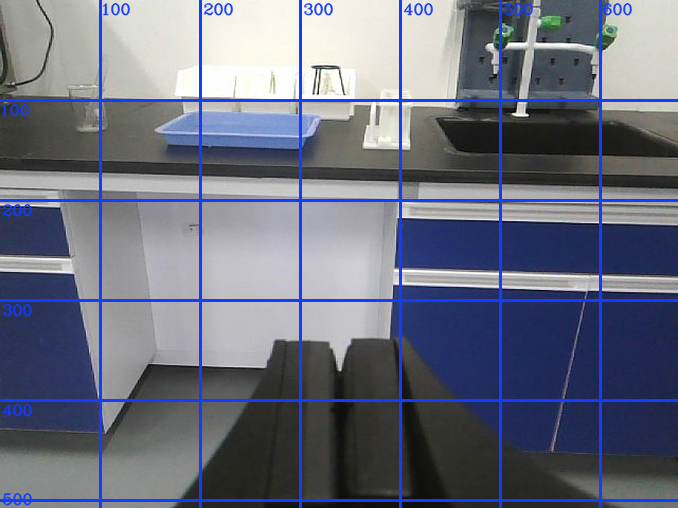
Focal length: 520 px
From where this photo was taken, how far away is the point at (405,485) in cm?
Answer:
7 centimeters from the camera.
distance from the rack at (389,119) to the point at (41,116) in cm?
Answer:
Somewhere around 91 centimeters.
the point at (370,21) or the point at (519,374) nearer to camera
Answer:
The point at (519,374) is in front.
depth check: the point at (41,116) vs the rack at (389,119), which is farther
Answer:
I'd go with the point at (41,116).
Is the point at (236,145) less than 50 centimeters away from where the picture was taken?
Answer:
nope
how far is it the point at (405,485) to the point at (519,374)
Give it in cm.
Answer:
Approximately 116 centimeters.
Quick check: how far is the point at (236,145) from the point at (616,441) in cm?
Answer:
Around 106 centimeters.
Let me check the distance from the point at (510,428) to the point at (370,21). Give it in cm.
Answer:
Estimated: 116 centimeters.
